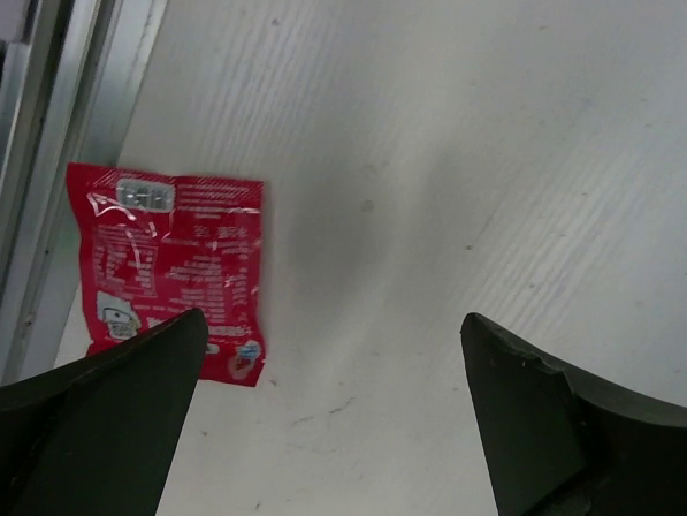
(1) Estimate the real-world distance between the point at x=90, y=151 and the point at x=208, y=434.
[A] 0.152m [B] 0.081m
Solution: A
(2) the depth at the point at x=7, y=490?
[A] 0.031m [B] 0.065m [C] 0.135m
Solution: B
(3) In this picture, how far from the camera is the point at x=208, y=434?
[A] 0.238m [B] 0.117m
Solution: A
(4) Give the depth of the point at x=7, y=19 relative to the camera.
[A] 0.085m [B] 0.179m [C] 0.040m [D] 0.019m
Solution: B
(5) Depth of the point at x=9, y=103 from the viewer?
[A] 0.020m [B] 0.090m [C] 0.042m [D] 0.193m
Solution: D
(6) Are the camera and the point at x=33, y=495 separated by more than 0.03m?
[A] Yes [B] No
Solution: A
